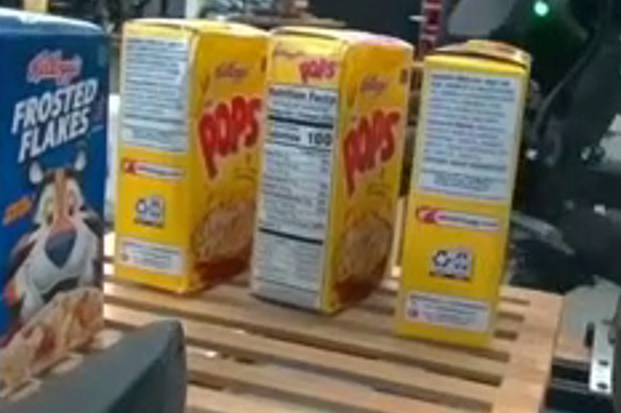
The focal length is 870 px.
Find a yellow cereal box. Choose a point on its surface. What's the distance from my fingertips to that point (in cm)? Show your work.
Where the fingertips would meet: at (404, 359), depth: about 11.0 cm
Yellow cereal box: at (481, 67), depth: about 33.9 cm
Forward = object depth - fingertip depth = 33.9 - 11.0 = 22.9 cm
Right of the fingertips: about 5.1 cm
Down from the fingertips: about -7.4 cm
Total distance = sqrt(forward^2 + right^2 + down^2) = sqrt(22.9^2 + 5.1^2 + (-7.4)^2) = 24.6 cm
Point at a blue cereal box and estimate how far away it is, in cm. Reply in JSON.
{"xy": [1, 70], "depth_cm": 26.4}
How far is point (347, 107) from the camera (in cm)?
37.0
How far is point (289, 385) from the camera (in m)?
0.32
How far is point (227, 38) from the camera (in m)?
0.39
